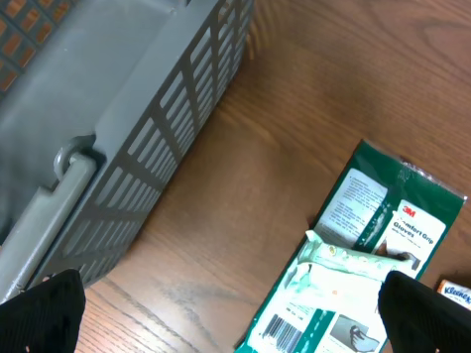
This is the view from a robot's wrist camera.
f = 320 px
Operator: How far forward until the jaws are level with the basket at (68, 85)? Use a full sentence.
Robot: Along where the gripper points, the separation between its tips and the basket at (68, 85) is 34 cm.
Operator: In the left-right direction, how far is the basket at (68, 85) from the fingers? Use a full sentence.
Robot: I need to move sideways to line up with the basket at (68, 85), and the move is 20 cm left.
